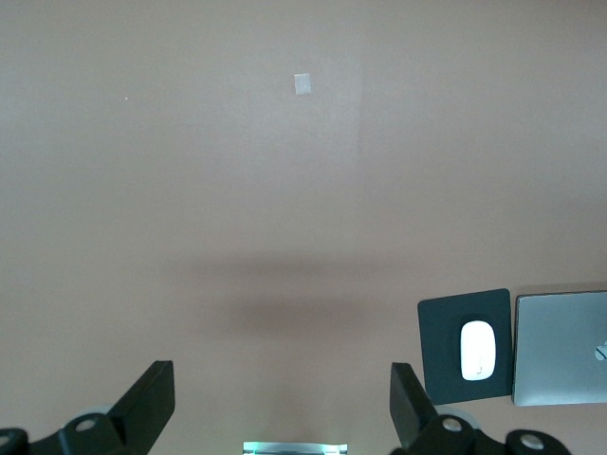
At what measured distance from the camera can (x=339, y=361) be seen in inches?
25.76

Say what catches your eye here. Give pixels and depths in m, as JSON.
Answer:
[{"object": "mouse", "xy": [478, 351], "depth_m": 0.635}, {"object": "laptop", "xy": [565, 346], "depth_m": 0.645}]

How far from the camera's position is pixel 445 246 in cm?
62.0

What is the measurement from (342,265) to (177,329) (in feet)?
1.02

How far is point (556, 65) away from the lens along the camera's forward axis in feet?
1.87

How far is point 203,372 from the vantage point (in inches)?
25.88

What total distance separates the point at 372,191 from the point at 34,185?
21.89 inches

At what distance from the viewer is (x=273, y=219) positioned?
61.3 cm

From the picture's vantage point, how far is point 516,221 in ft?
2.01

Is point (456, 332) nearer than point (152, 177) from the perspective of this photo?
No

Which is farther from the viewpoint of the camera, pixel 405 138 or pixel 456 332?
pixel 456 332

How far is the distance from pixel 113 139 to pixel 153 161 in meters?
0.07

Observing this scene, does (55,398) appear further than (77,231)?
Yes

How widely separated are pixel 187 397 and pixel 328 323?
0.29 m

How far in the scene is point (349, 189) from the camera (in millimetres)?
604

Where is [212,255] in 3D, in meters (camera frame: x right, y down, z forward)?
(-0.158, 0.040, 0.622)

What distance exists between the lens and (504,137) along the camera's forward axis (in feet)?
1.94

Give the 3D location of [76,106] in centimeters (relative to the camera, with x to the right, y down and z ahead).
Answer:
(-36.6, -19.9, 57.9)
